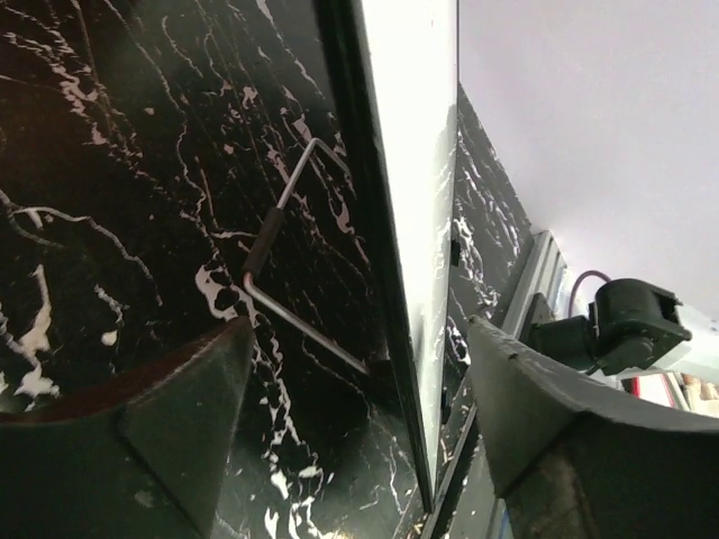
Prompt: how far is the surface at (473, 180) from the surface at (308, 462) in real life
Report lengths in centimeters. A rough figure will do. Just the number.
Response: 44

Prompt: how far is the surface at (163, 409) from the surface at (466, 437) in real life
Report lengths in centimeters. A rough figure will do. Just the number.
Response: 7

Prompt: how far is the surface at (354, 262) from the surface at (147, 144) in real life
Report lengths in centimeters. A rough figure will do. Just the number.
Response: 16

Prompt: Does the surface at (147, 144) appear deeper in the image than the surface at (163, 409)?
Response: yes

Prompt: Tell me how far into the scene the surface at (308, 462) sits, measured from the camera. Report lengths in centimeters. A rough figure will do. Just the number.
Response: 24

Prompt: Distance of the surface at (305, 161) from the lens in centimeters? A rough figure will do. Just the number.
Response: 31

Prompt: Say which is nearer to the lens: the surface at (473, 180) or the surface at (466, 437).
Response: surface at (466, 437)

